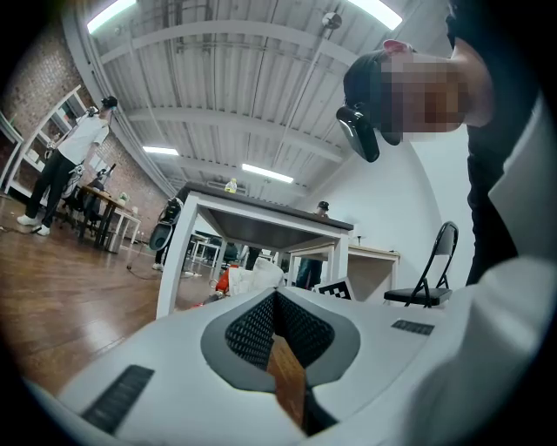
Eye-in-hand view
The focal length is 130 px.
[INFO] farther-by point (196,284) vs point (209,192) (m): 1.11
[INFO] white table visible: yes
